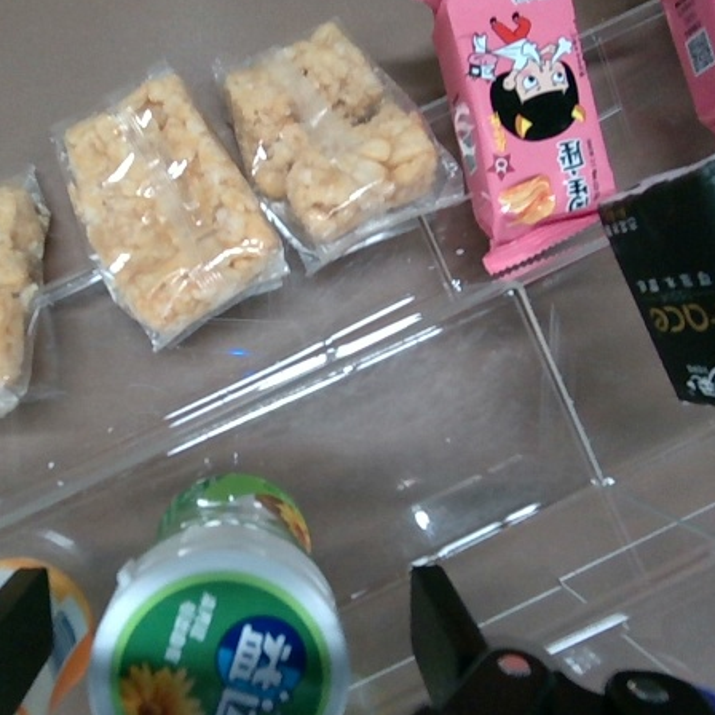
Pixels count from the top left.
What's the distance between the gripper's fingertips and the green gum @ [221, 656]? approximately 3.0 cm
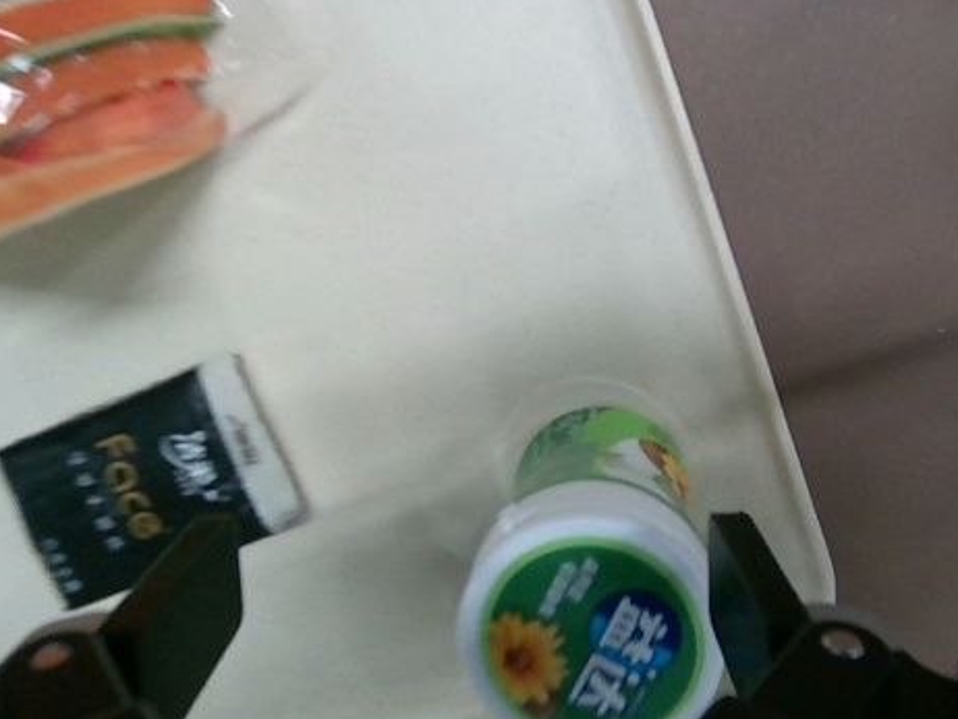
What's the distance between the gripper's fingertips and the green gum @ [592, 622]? approximately 2.9 cm
